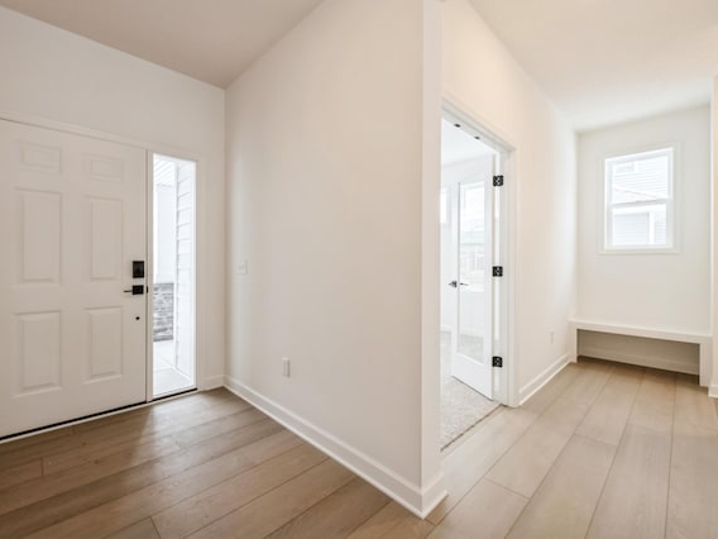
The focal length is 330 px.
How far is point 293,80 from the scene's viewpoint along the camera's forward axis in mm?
2275

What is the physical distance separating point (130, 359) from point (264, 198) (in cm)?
168

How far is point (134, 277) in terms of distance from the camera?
2518 mm

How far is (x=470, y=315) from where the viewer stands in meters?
3.17

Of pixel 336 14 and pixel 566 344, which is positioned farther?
pixel 566 344

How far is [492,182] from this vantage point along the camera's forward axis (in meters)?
2.83

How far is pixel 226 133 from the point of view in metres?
3.02

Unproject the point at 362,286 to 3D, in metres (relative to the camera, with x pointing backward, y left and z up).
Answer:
(-1.82, -0.01, -0.09)

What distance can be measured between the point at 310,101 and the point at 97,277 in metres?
2.03

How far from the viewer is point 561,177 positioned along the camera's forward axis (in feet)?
12.4

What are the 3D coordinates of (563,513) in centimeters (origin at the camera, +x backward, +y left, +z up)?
(-157, -95, -113)

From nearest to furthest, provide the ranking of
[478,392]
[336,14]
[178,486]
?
[178,486] → [336,14] → [478,392]

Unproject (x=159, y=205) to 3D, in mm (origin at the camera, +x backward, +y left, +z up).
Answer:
(-4323, 2742, 877)

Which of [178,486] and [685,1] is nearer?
[178,486]

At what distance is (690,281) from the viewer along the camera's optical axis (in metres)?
3.67

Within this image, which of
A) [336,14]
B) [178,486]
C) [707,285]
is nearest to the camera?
[178,486]

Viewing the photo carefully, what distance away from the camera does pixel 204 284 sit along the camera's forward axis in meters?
2.91

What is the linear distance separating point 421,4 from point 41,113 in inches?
99.9

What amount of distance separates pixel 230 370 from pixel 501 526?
2373mm

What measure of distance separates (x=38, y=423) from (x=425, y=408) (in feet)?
8.52

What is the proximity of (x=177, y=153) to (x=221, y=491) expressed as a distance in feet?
8.37

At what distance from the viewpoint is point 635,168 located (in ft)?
13.2

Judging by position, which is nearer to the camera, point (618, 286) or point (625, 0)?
point (625, 0)
